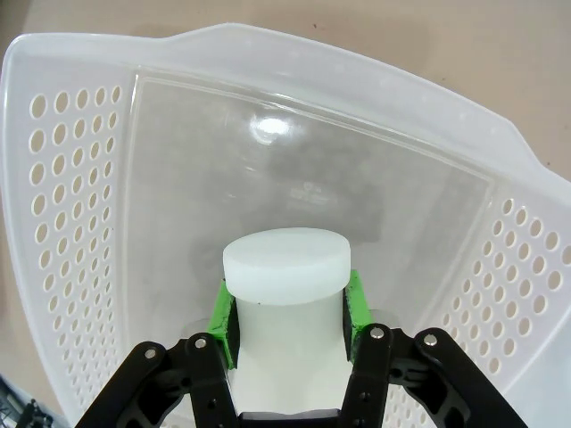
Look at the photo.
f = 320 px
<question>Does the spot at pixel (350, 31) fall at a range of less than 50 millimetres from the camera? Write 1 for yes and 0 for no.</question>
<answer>0</answer>
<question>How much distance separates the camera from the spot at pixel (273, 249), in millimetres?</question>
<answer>131 millimetres</answer>
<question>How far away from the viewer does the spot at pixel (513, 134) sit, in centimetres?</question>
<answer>13.0 centimetres</answer>
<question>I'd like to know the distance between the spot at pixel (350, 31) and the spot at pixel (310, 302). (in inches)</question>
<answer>4.5 inches</answer>
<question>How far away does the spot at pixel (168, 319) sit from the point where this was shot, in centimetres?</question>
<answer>18.9 centimetres</answer>
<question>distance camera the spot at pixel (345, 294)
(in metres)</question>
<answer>0.131 metres</answer>
